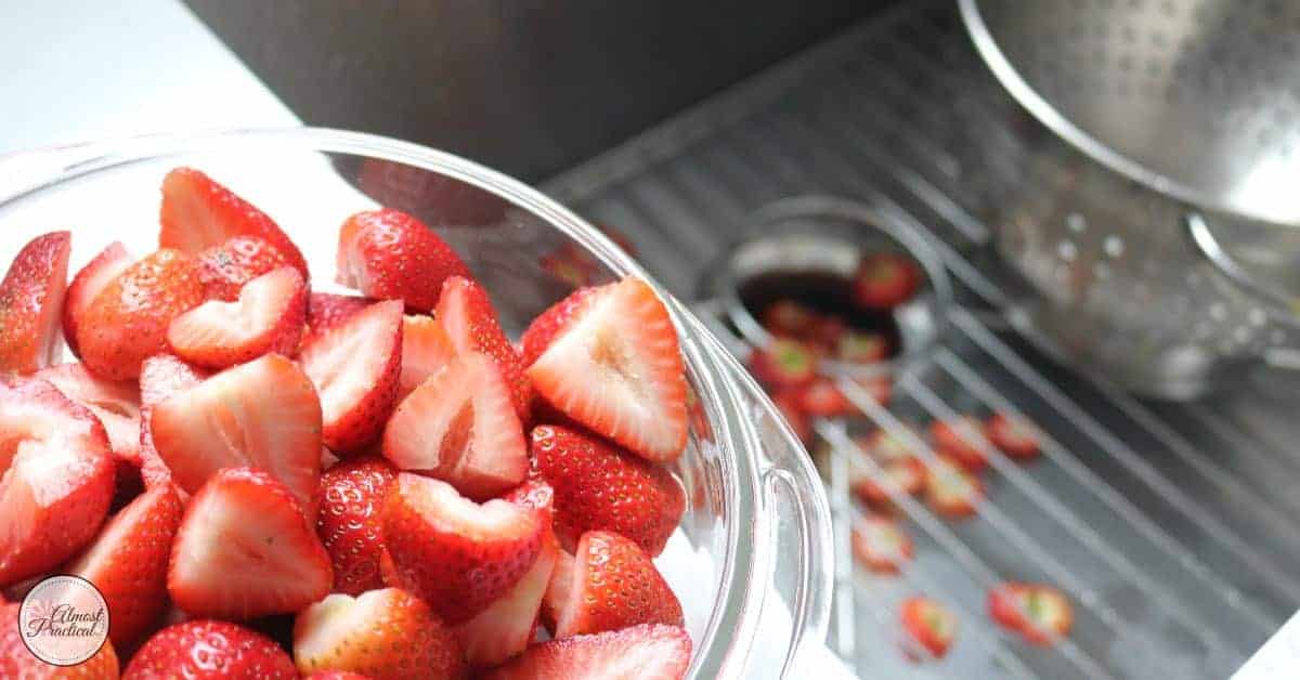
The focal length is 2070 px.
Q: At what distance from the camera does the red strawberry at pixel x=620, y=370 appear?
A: 37.7 cm
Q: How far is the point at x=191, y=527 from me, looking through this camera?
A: 33.6 cm
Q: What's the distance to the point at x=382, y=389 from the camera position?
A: 36.4 cm
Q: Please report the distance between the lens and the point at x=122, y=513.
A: 34.3 cm
